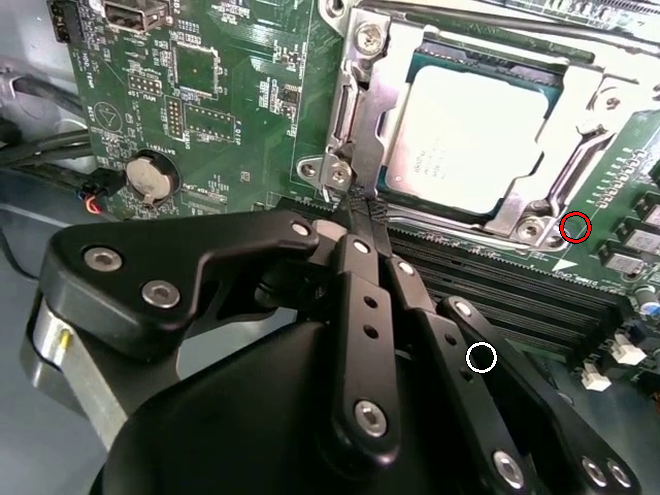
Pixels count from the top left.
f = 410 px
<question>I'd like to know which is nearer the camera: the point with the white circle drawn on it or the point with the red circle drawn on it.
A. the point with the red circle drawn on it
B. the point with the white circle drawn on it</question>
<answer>B</answer>
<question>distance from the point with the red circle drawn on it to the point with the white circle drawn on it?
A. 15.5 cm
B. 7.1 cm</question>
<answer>B</answer>
